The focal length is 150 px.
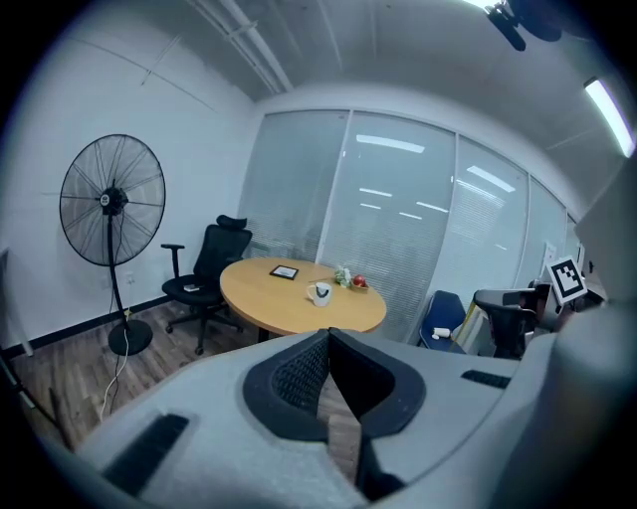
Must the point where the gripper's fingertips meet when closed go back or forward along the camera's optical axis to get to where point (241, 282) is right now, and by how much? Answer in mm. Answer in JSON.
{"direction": "forward", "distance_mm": 564}

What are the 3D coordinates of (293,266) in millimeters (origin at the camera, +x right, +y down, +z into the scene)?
(-218, 95, 1131)

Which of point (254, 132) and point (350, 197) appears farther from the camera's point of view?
point (254, 132)

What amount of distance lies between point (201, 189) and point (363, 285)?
174.1 cm

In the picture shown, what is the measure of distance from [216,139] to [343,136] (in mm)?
1304

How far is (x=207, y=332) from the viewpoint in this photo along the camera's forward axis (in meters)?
1.072

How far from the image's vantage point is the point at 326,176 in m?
1.337

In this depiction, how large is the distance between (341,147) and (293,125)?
654mm

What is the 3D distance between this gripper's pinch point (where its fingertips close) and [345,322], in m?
0.517

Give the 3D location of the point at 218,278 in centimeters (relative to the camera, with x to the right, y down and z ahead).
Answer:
(-96.4, 22.8, 123.7)

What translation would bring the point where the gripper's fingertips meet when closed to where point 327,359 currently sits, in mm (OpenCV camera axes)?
(-4, 22, -15)

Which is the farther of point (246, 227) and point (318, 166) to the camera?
point (246, 227)

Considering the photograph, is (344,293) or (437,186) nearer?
(344,293)

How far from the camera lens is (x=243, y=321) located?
137.3cm

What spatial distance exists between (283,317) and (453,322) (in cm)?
149.4

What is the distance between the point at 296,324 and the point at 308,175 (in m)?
1.358

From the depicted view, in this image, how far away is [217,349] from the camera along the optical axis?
3.135 ft

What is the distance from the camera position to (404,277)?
1256 mm

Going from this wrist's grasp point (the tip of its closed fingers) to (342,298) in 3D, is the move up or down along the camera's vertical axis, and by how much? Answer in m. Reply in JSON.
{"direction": "down", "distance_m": 0.184}

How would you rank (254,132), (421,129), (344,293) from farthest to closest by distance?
(254,132), (421,129), (344,293)

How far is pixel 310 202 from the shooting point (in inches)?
55.40

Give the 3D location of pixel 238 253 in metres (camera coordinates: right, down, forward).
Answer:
(-0.819, -0.015, 1.370)

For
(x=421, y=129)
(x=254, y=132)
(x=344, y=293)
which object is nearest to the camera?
(x=344, y=293)

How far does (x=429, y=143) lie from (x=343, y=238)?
1.245 m

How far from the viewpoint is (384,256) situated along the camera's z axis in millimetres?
1280

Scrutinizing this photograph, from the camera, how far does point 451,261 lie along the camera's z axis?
112.0 centimetres

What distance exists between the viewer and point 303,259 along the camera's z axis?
1.498 m
